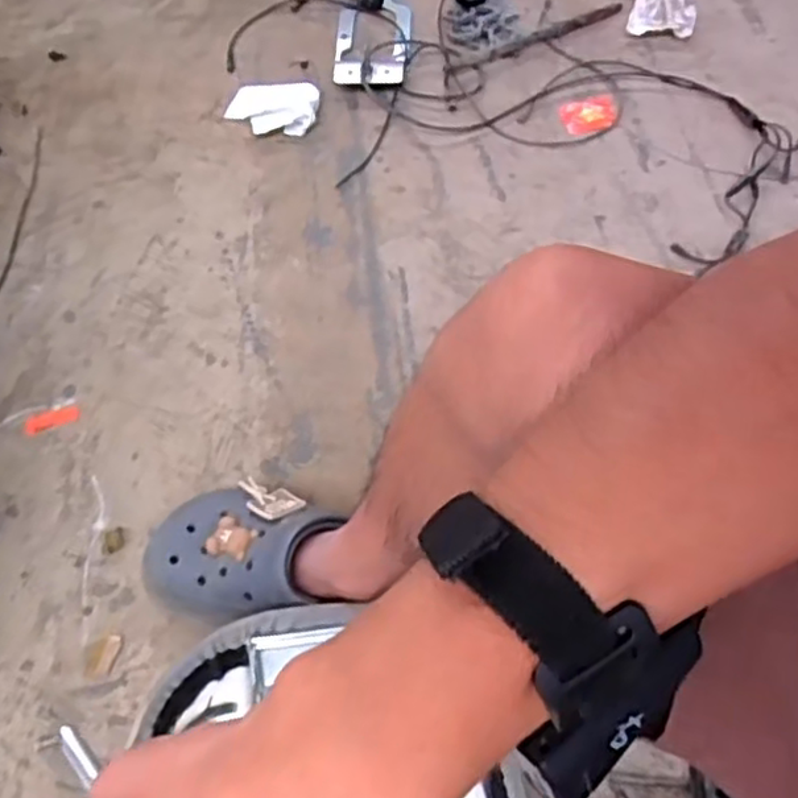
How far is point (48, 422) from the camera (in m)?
0.776
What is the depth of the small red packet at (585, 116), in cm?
103.2
